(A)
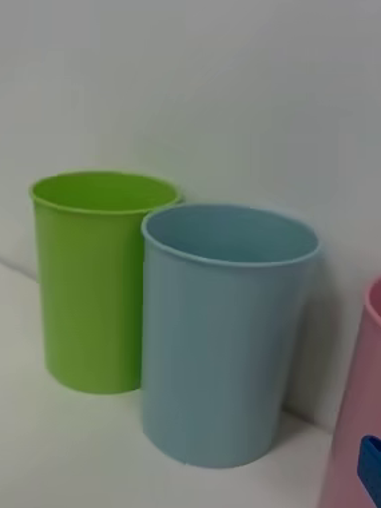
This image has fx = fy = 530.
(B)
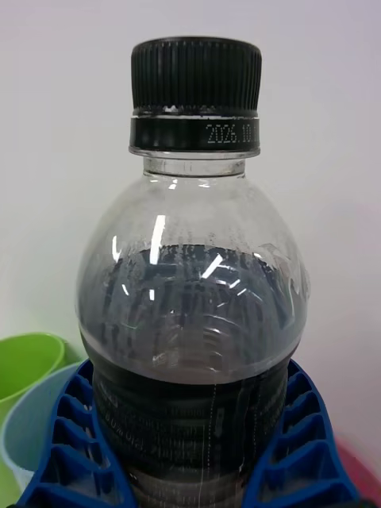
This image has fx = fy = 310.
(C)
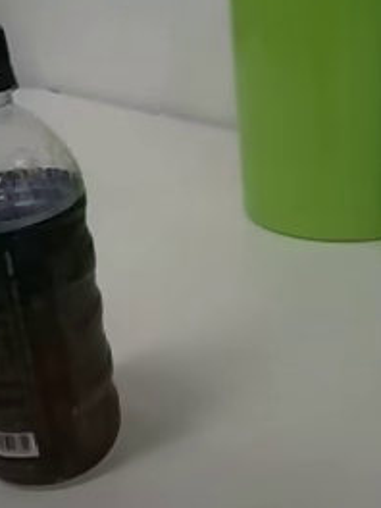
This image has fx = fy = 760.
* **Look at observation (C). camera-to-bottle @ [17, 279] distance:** 27.2 centimeters
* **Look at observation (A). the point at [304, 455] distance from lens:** 52.9 centimeters
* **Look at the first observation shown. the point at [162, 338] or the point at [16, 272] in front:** the point at [162, 338]
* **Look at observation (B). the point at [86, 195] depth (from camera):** 35.7 centimeters
